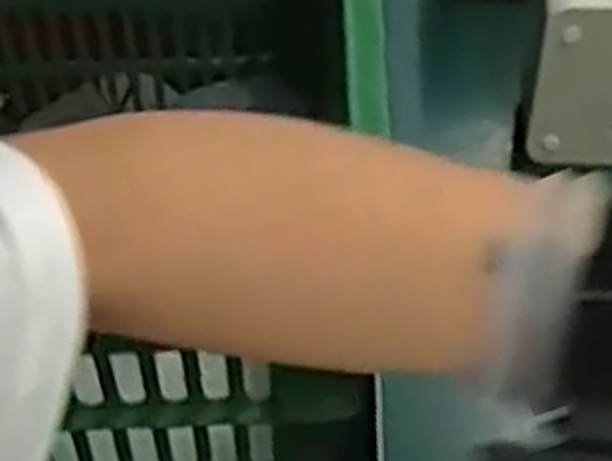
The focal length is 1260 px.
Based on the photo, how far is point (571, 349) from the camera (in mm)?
337

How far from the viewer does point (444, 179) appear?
348mm

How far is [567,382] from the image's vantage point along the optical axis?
34.4 cm

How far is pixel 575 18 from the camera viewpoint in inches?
21.63

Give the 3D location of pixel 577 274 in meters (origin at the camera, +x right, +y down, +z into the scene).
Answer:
(0.070, 0.011, 0.324)

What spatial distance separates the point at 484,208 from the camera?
0.345m

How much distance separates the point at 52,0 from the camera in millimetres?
987

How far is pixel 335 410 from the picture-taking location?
1.843 ft

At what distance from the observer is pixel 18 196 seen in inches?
13.23

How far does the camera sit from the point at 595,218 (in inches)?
13.10
